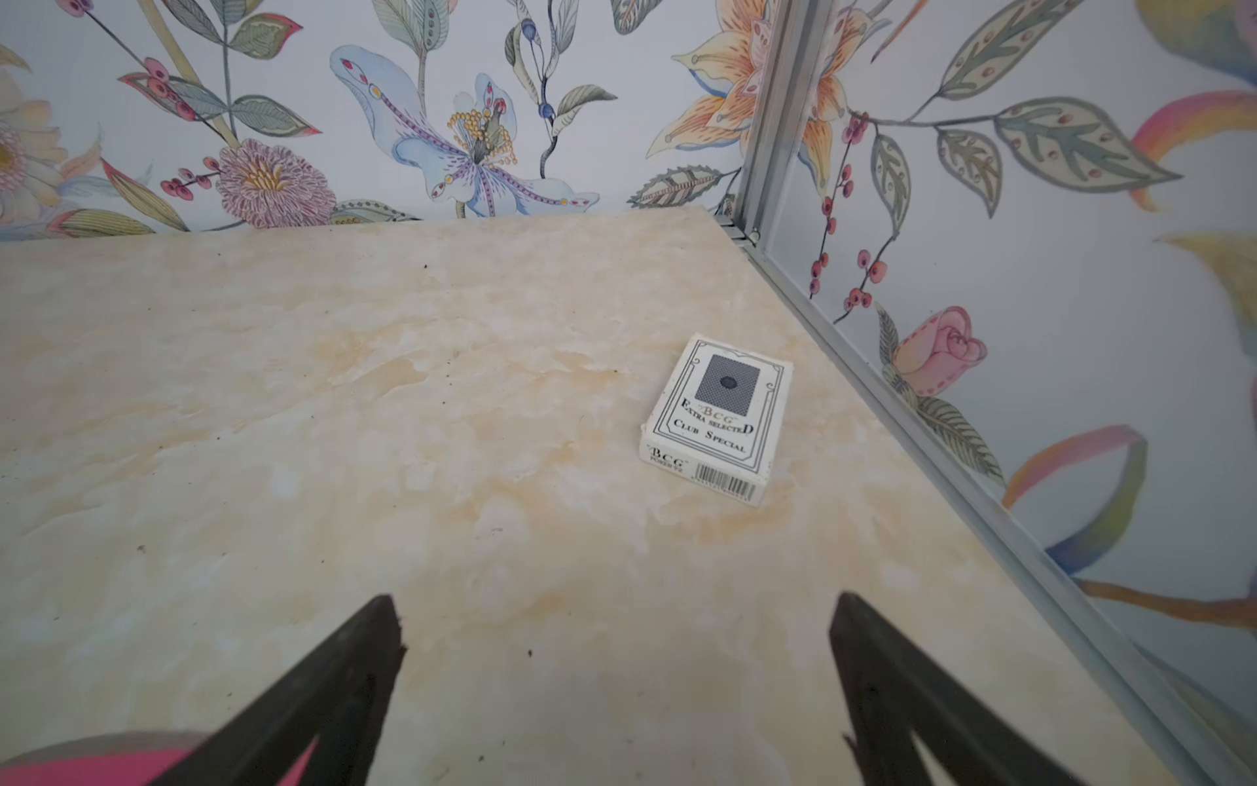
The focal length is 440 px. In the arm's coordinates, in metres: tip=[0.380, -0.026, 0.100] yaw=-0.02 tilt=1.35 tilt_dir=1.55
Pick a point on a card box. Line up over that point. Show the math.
Card box: pixel (718, 416)
Spot straight below the gripper: (606, 749)
Offset right in the image: about 0.056 m
Offset up in the image: about 0.131 m
Image right, in the arm's axes = (cos(yaw), sin(yaw)) = (cos(-0.02), sin(-0.02)) = (1.000, -0.020)
Image up, in the arm's axes = (-sin(yaw), cos(yaw)) = (0.020, 1.000)
Move = offset right * image right + offset up * image up = 0.056 * (1.000, -0.020) + 0.131 * (0.020, 1.000) = (0.059, 0.130) m
New position = tip + move = (0.380, -0.026) + (0.059, 0.130) = (0.439, 0.104) m
Length of the move = sqrt(0.059^2 + 0.130^2) = 0.143 m
Lined up to begin with (within 0.02 m)? 0.143 >= 0.02, so no
